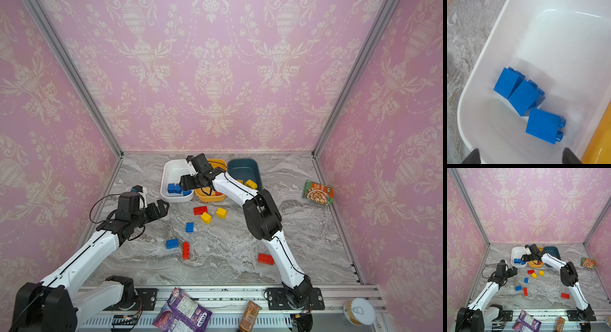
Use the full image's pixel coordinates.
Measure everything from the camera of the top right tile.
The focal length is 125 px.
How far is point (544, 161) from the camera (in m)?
0.166
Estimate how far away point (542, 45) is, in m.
0.210
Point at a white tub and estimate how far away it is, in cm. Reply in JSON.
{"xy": [563, 34], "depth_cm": 19.7}
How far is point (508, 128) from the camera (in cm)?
20.8
